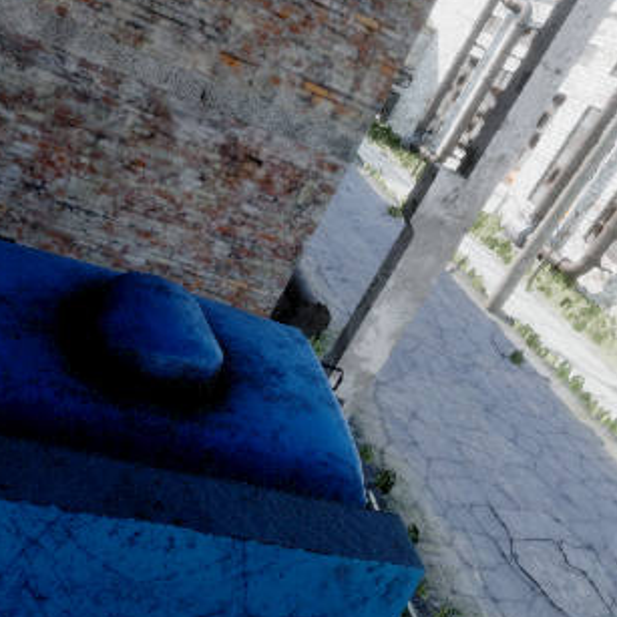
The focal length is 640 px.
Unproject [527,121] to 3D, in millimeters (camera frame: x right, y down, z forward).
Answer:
(2352, -2070, 7229)

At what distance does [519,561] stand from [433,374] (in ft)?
16.7

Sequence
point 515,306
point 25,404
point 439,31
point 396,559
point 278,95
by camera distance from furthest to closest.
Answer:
point 439,31, point 515,306, point 278,95, point 396,559, point 25,404

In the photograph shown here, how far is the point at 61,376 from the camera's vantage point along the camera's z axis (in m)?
3.25

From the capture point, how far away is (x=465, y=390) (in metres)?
15.0

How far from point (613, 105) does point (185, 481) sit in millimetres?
30564

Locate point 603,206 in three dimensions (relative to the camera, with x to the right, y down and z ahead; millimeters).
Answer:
(12601, -4587, 29388)

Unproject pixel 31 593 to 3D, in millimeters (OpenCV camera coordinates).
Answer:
(-1185, 1203, 2705)

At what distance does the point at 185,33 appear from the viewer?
6471 mm

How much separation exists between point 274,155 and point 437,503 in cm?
638

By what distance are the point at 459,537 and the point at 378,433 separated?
214cm

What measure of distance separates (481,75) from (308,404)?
1566 inches

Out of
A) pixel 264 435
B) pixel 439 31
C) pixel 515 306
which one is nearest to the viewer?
pixel 264 435

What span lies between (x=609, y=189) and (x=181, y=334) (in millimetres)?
29590

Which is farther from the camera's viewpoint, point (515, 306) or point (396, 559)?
point (515, 306)

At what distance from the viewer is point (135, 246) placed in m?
7.65

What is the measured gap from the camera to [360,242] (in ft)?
68.6

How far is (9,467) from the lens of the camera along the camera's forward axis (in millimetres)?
2605

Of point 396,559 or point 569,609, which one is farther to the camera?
point 569,609

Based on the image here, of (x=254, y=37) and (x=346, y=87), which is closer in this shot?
(x=254, y=37)

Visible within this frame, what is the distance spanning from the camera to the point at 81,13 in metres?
6.09

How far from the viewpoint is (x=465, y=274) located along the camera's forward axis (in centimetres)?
2331

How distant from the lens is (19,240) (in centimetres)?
722
